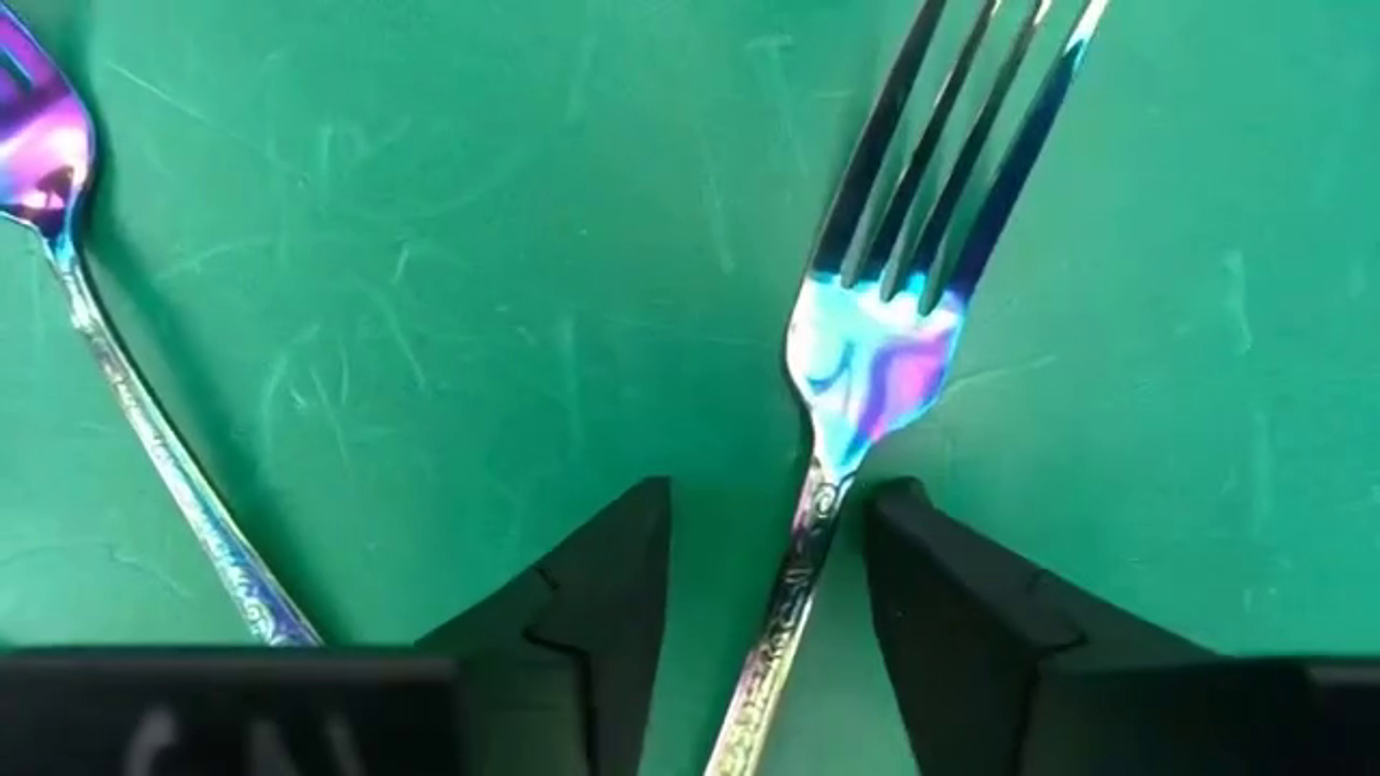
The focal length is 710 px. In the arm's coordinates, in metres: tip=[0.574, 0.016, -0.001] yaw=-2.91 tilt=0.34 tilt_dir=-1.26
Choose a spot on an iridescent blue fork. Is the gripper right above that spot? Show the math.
Iridescent blue fork: pixel (885, 369)
Where the gripper would land: (769, 513)
Error right in the image: about 0.015 m
Error up in the image: about 0.022 m
Image right, in the arm's axes = (cos(yaw), sin(yaw)) = (cos(-2.91), sin(-2.91)) = (-0.973, -0.230)
Image up, in the arm's axes = (-sin(yaw), cos(yaw)) = (0.230, -0.973)
Move = error right * image right + error up * image up = 0.015 * (-0.973, -0.230) + 0.022 * (0.230, -0.973) = (-0.010, -0.025) m
Target = tip + move = (0.574, 0.016) + (-0.010, -0.025) = (0.564, -0.009) m
Distance to move = sqrt((-0.010)^2 + (-0.025)^2) = 0.027 m
Lined up (within 0.02 m)? 0.027 >= 0.02, so no
